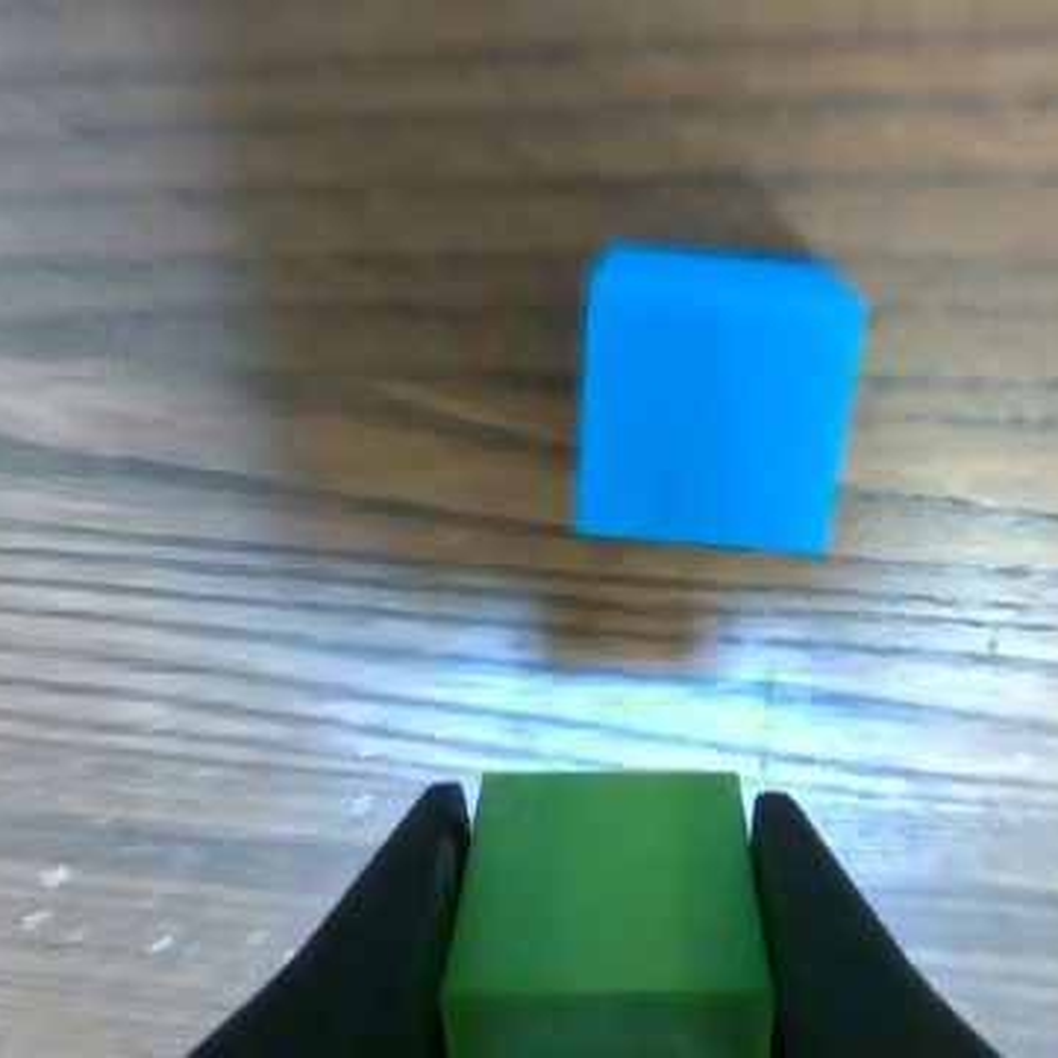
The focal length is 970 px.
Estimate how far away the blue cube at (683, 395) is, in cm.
9.9
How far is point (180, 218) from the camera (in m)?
0.12
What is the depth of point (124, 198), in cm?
11.7
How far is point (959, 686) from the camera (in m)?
0.14
